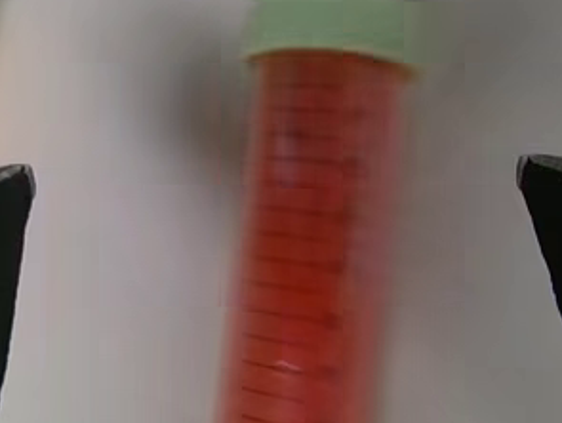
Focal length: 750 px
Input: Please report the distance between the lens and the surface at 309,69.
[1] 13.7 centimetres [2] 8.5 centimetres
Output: [1]
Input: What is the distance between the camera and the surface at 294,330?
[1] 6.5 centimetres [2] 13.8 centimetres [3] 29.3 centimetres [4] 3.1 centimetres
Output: [2]
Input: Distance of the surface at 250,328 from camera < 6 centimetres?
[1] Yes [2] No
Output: [2]
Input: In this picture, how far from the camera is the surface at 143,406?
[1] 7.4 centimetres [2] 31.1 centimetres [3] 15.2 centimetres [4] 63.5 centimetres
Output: [3]
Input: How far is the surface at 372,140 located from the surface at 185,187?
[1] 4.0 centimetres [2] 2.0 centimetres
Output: [1]
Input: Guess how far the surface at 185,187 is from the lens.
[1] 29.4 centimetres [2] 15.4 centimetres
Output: [2]
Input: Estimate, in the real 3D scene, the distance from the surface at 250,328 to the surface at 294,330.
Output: 0.8 centimetres.
